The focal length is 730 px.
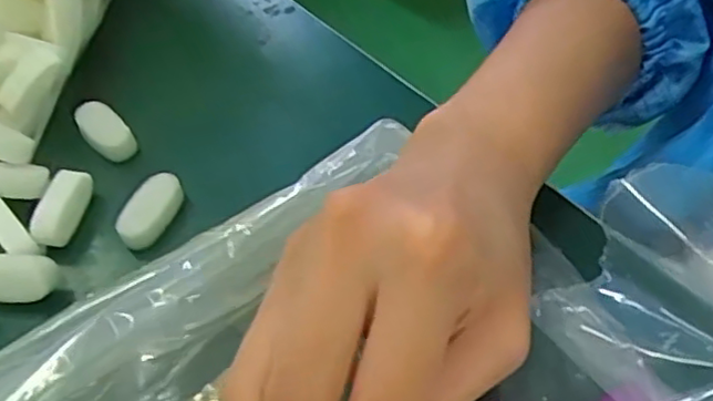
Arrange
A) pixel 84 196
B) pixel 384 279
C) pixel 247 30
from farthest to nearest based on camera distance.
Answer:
pixel 247 30
pixel 84 196
pixel 384 279

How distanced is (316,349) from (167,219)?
0.469 feet

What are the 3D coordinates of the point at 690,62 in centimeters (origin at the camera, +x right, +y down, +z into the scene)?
(14.3, -5.9, 31.2)

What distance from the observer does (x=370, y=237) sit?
0.596 ft

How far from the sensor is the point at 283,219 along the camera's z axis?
25.1cm

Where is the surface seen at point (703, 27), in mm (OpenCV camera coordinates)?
(144, -72, 303)

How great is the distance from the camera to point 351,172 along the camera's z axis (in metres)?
0.267

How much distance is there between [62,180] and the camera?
0.303m

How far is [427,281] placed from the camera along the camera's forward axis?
175 mm

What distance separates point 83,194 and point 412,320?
185 mm

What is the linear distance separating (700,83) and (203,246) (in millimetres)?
228

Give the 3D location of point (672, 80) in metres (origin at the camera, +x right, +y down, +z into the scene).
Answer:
(0.140, -0.053, 0.321)

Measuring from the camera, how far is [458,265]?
178 millimetres

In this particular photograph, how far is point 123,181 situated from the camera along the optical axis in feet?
1.049

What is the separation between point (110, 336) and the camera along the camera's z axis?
0.219 meters

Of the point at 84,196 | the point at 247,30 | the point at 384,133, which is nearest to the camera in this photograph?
the point at 384,133

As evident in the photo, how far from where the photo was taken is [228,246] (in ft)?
0.795

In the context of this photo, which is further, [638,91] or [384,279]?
[638,91]

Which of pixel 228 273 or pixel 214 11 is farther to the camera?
pixel 214 11

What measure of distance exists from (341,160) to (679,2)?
15.6 centimetres

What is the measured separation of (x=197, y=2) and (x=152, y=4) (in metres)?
0.025

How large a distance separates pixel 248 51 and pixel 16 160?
0.151m

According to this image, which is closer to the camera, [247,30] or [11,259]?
[11,259]
